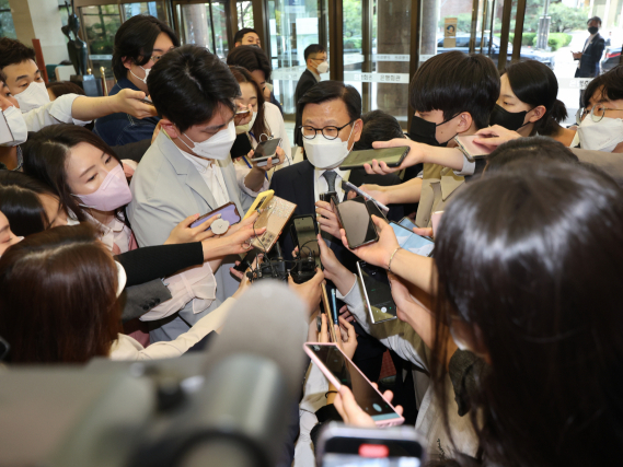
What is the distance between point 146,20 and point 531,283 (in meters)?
2.79

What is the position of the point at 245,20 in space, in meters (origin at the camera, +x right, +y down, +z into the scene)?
(-1.26, -4.09, 8.27)

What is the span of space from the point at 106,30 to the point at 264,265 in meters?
10.2

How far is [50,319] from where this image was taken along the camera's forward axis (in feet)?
3.08

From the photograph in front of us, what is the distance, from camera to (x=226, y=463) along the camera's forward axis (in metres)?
0.22

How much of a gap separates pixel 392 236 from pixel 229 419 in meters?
1.16

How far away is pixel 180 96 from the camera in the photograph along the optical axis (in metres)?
1.64

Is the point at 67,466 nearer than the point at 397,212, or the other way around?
the point at 67,466

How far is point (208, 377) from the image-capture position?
0.85 ft

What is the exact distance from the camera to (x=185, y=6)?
880 cm

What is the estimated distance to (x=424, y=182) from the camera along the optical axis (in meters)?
2.02

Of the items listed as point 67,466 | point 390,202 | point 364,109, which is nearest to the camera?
point 67,466

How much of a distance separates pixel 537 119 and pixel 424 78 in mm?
806

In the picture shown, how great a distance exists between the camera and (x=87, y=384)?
252mm

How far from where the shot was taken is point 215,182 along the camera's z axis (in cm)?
197

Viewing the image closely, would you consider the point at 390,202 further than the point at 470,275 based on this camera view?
Yes

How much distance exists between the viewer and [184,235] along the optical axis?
1641 mm

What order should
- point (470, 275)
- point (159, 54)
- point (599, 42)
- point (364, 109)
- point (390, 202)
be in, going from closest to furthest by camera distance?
point (470, 275) < point (390, 202) < point (159, 54) < point (599, 42) < point (364, 109)

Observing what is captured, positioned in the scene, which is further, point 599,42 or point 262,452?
point 599,42

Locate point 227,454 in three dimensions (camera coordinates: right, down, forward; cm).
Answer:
(-4, 11, 22)

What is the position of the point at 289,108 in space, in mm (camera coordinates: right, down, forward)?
(-467, -2662, 9219)

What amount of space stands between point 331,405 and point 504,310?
0.83 metres

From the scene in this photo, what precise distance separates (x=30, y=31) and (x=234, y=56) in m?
8.24
